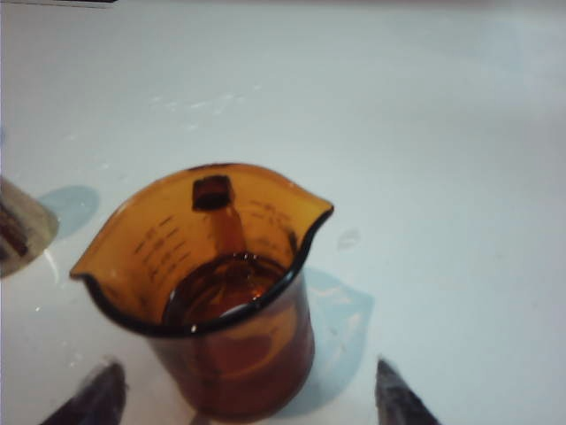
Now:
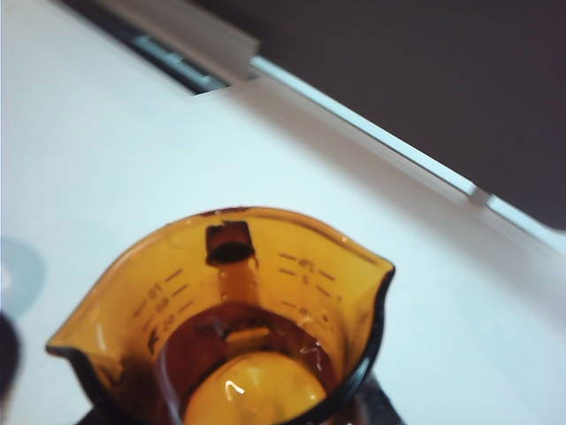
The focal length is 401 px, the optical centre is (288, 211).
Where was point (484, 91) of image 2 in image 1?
out of view
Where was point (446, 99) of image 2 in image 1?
out of view
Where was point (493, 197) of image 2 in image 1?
out of view
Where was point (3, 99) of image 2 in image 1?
out of view
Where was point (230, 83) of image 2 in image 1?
out of view
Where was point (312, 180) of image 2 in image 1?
[232, 13]
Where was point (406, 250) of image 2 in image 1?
[333, 22]
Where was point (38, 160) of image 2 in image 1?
out of view
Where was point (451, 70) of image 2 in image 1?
out of view
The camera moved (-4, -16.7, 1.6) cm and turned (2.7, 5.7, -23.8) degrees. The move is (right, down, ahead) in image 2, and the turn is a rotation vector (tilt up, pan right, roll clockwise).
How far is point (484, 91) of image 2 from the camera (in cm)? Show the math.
In image 1: out of view, so can't triangulate
Depth by eye ≈ 38.6 cm
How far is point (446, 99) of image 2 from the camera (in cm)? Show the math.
In image 1: out of view, so can't triangulate
Depth by eye ≈ 41.2 cm
